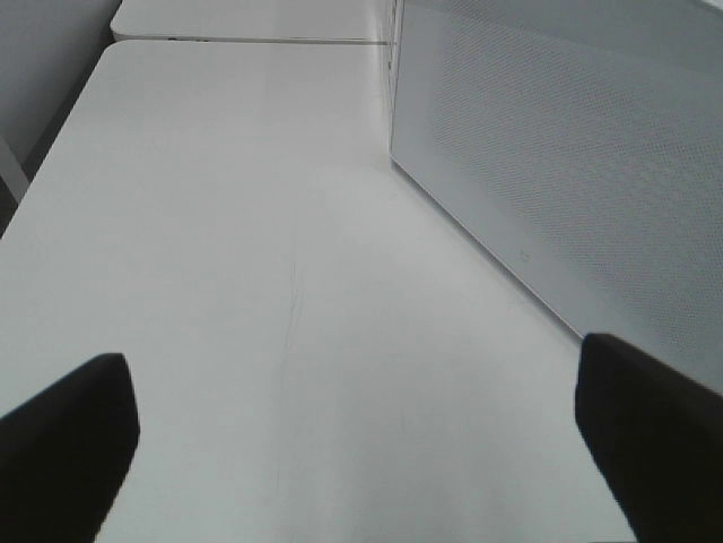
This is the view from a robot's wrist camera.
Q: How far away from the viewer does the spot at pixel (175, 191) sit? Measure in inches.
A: 21 inches or so.
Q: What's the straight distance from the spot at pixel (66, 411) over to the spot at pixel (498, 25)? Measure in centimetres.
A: I'd say 34 centimetres.
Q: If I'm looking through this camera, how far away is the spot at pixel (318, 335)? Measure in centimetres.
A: Maybe 43 centimetres.
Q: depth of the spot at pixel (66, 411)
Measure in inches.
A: About 4 inches.
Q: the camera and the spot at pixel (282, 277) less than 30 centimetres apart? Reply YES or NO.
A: NO.
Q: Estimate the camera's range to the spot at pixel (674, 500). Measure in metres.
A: I'd estimate 0.09 metres.
